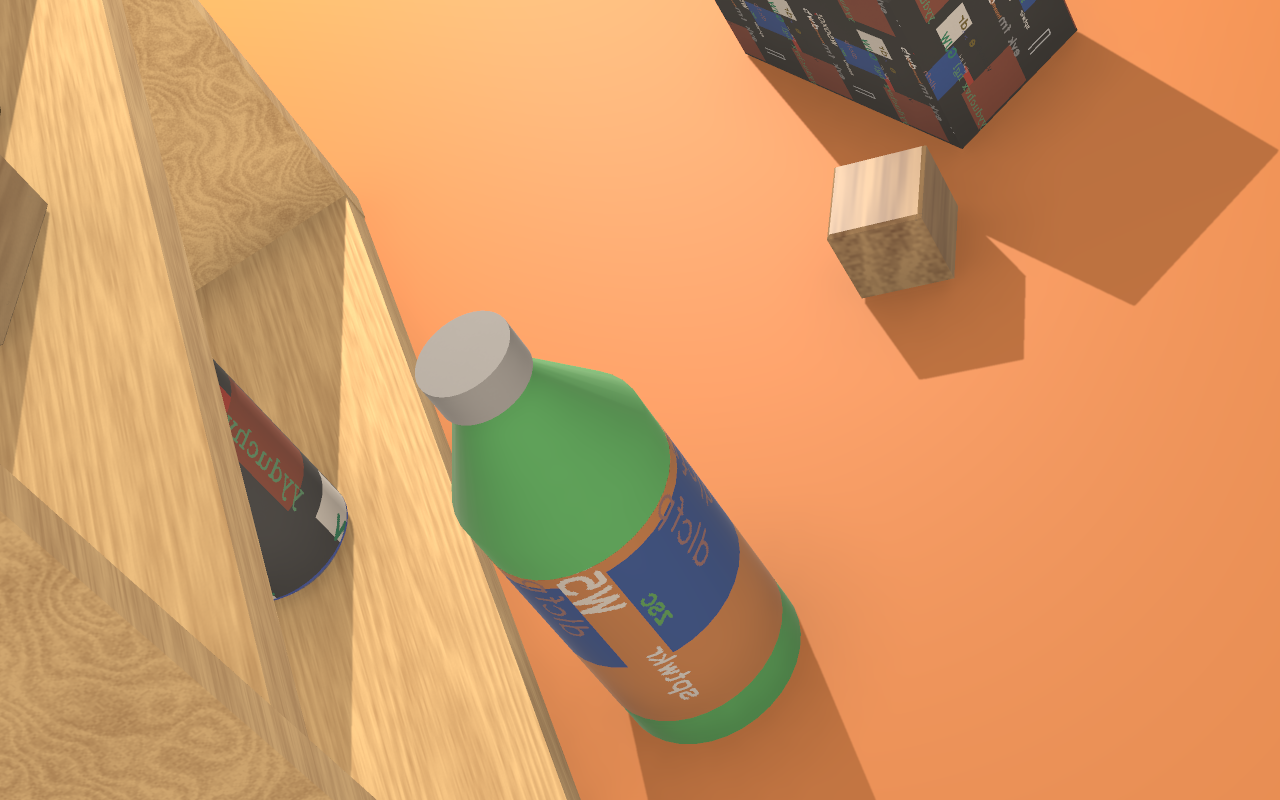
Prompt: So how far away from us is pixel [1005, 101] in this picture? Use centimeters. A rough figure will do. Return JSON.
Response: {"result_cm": 79}

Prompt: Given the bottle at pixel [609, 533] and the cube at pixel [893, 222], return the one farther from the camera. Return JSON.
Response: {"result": "cube"}

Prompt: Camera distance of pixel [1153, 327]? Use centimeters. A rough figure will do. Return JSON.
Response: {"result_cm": 69}

